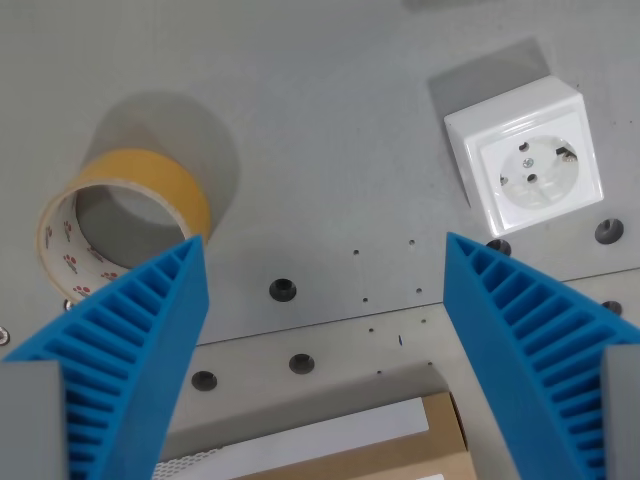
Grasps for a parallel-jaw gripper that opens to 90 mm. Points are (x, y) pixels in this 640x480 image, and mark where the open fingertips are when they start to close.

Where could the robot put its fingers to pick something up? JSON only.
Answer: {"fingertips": [[446, 180], [596, 127]]}

